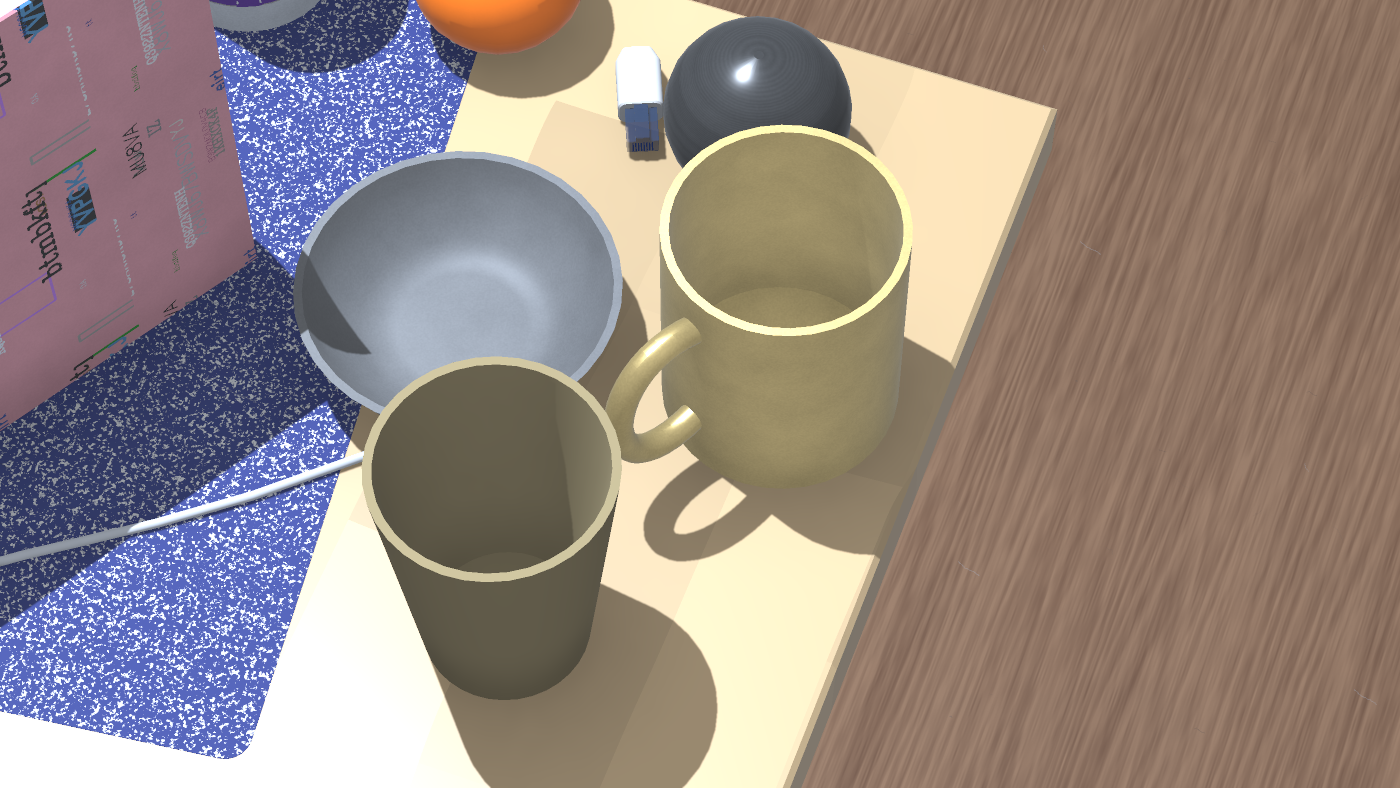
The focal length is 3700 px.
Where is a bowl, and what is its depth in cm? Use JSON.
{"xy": [454, 274], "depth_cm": 130.7}
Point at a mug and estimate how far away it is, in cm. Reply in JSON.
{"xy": [778, 266], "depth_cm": 129.3}
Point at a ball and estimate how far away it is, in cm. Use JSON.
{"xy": [753, 84], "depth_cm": 127.5}
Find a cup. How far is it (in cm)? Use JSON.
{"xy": [496, 507], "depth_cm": 122.9}
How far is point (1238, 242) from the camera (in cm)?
245.4
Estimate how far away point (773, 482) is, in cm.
126.4
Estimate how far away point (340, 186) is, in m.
1.331
